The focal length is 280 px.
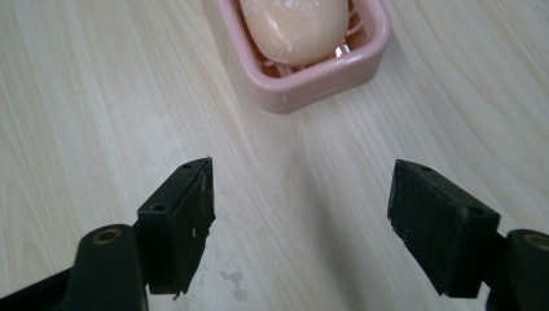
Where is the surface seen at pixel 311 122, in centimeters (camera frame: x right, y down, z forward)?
(2.4, -2.1, 17.8)

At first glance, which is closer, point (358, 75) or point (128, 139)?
point (358, 75)

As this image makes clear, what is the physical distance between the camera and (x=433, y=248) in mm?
76

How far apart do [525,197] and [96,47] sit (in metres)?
0.293

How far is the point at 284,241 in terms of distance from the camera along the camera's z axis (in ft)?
0.546

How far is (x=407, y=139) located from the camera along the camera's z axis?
170 mm

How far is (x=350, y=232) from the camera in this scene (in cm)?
16.3

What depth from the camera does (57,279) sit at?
0.196 feet

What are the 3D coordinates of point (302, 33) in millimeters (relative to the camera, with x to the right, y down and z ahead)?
(15, -63, 145)

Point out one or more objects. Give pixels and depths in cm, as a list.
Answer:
- dish (324, 80): 15.5 cm

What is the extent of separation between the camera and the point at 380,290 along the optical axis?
0.512 ft

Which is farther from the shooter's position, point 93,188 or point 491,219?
point 93,188

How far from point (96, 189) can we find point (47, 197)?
0.115 feet

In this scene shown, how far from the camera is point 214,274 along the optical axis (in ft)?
0.549

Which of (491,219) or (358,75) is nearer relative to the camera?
(491,219)

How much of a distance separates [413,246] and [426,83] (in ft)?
0.416

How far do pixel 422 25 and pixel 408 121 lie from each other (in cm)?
6.6

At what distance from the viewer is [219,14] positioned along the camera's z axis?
0.650 ft
